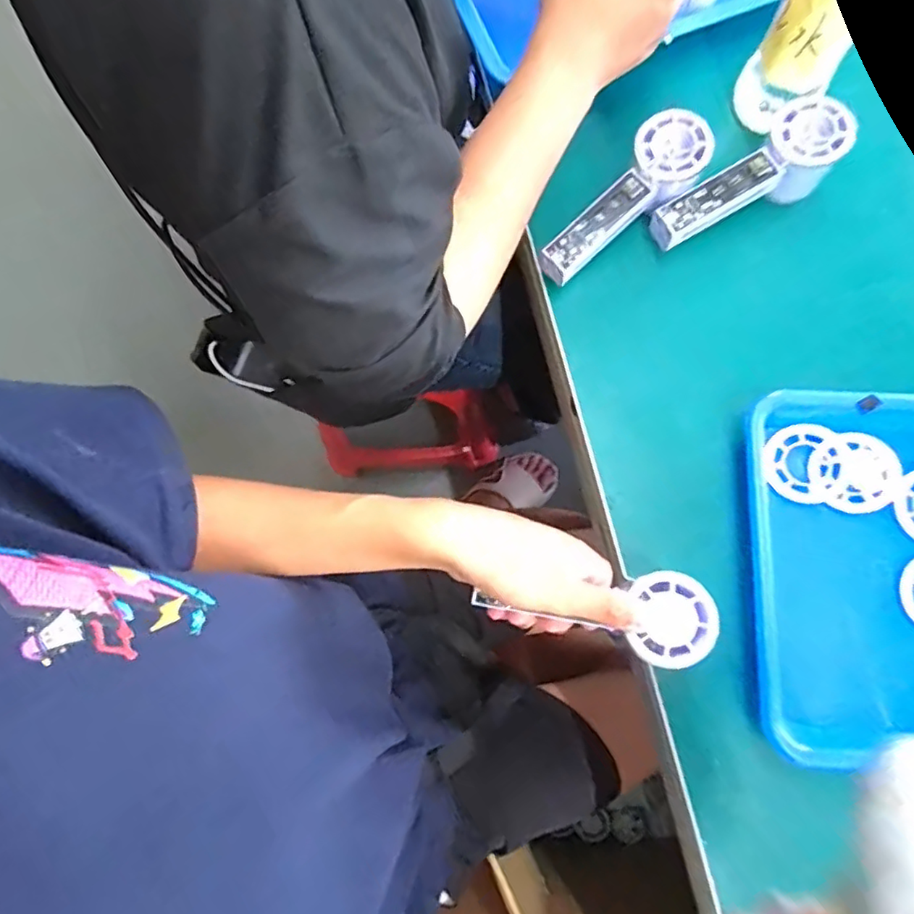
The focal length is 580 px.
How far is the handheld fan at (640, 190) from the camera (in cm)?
45.3
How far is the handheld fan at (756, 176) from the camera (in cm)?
45.5
